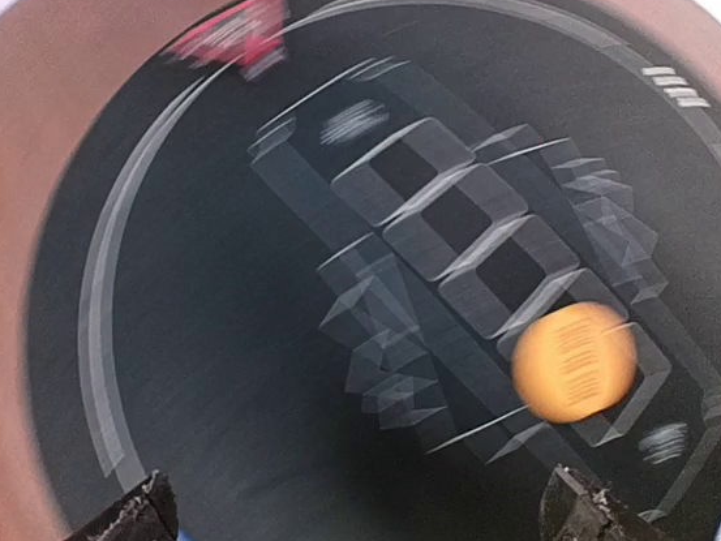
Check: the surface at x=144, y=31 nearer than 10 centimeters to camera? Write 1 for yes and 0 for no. 0
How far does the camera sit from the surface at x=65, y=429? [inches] The estimated depth of the surface at x=65, y=429 from the camera is 6.4 inches.
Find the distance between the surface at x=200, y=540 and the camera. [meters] The distance between the lens and the surface at x=200, y=540 is 0.151 meters.
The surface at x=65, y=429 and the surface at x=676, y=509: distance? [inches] The vector from the surface at x=65, y=429 to the surface at x=676, y=509 has a length of 11.4 inches.
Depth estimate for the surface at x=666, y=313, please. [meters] From the lens, the surface at x=666, y=313 is about 0.182 meters away.
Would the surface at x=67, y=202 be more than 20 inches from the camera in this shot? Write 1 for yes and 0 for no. 0
